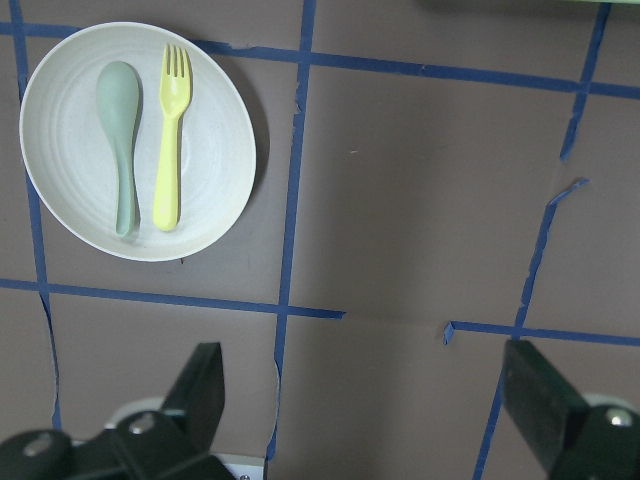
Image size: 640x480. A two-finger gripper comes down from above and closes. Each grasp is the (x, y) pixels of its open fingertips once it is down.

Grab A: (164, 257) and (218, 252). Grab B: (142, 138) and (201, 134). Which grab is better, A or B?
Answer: B

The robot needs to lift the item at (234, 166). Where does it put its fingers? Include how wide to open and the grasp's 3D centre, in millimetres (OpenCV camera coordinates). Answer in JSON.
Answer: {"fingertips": [[136, 138], [206, 135]], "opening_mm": 62, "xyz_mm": [-138, -90, 413]}

